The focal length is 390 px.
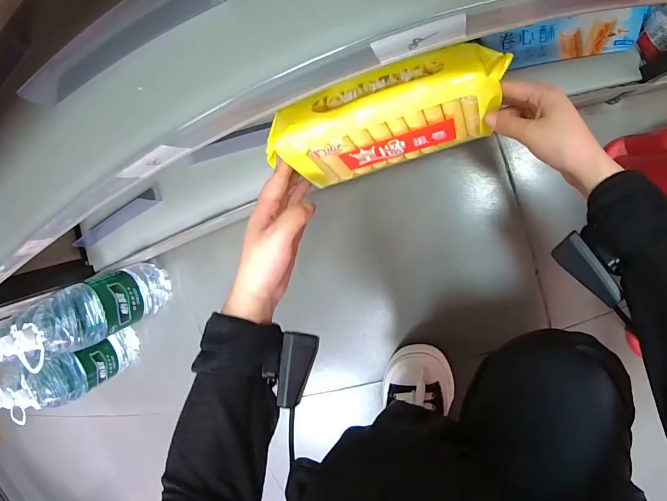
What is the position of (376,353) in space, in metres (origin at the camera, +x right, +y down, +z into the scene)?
(0.067, 0.166, 0.607)

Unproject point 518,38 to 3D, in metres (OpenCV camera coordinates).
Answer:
(0.181, -0.217, 0.317)

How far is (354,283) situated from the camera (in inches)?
23.23

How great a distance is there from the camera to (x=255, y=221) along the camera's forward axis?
0.333 m

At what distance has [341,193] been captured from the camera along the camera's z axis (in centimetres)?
56.2

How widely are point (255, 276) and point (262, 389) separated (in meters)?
0.099

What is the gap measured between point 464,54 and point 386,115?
8.7 centimetres

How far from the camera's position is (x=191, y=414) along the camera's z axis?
0.279 metres

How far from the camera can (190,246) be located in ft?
2.247

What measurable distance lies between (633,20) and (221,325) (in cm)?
52.4

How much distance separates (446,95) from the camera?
285 millimetres

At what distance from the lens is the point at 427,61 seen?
11.83 inches

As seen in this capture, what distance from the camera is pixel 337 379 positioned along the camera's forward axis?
2.053 feet

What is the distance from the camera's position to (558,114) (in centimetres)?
25.5

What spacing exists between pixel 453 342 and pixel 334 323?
0.190 meters

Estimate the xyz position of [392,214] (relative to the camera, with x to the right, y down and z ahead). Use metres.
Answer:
(0.086, -0.052, 0.562)
